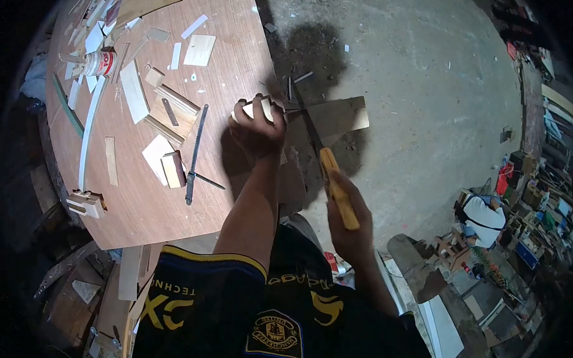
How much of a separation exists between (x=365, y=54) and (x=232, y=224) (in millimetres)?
1356

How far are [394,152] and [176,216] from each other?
155.1cm

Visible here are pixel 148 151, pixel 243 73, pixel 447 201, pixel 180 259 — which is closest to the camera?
pixel 180 259

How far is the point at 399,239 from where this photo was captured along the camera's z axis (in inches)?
73.77

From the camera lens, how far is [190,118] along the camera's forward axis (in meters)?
0.454

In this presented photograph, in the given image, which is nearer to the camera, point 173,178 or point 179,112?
point 179,112

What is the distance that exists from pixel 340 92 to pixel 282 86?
0.392 m

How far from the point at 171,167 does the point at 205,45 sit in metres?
0.346

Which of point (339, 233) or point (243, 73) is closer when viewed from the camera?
point (339, 233)

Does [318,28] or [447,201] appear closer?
[318,28]

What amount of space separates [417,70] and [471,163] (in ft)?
4.700

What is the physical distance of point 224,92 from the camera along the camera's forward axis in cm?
43.5

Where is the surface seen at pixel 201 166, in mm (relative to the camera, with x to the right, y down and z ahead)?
(-245, -37, 517)

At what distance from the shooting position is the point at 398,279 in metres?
1.787

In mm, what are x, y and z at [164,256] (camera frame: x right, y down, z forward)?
(-145, 89, 179)

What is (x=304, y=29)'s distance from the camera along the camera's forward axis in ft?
3.131

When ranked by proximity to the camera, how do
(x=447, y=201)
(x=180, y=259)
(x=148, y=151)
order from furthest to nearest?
(x=447, y=201) → (x=148, y=151) → (x=180, y=259)

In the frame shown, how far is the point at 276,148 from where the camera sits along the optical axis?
0.410 meters

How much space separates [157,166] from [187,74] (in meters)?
0.294

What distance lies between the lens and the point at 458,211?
1.688 metres

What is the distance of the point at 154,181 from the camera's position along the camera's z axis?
20.56 inches

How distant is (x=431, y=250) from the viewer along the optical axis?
2.064 m

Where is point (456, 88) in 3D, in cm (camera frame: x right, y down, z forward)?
(164.2, -91.2, 114.2)
